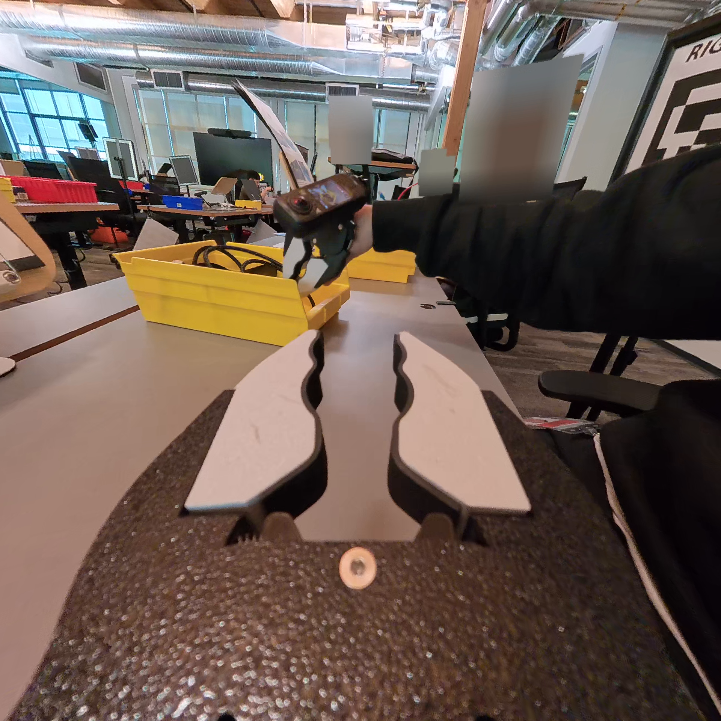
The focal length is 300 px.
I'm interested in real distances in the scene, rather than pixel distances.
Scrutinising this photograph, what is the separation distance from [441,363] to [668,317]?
34.3cm

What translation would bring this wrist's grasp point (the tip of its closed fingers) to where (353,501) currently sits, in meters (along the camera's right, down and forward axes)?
(-0.005, 0.116, 0.081)

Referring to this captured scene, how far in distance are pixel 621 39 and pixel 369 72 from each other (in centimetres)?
349.9

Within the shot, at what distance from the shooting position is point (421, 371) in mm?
100

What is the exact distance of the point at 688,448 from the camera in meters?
0.25

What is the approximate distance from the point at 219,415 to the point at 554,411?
1.88 m

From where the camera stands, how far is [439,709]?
0.04 m

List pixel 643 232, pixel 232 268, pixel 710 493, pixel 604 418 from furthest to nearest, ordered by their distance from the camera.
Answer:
pixel 604 418
pixel 232 268
pixel 643 232
pixel 710 493

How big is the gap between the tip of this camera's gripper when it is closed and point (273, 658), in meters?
0.12

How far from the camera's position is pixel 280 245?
51.38 inches

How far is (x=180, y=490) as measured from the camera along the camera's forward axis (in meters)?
0.06

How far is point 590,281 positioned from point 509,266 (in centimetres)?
8.5

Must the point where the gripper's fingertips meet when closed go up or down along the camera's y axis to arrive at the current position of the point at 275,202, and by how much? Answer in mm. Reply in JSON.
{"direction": "up", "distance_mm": 149}

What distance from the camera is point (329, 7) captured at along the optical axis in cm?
426.6

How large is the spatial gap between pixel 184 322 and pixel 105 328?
112 mm

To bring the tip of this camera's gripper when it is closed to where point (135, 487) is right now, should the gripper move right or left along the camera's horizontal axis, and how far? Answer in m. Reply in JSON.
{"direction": "left", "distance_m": 0.048}

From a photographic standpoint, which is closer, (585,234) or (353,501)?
(353,501)

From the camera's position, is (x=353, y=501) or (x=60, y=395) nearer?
(x=353, y=501)

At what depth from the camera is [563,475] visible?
2.67 inches

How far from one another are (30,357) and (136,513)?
1.531ft

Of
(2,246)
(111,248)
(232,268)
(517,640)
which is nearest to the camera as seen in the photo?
(517,640)

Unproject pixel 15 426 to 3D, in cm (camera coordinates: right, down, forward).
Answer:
(-30.3, 5.7, 26.5)

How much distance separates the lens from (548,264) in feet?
1.15

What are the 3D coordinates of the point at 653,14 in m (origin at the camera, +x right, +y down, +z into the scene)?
(2.373, -2.804, 2.449)

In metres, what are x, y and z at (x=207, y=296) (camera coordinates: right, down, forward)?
(-0.213, -0.090, 0.421)

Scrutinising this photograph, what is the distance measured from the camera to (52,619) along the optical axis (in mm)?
152

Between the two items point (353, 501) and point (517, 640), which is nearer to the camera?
point (517, 640)
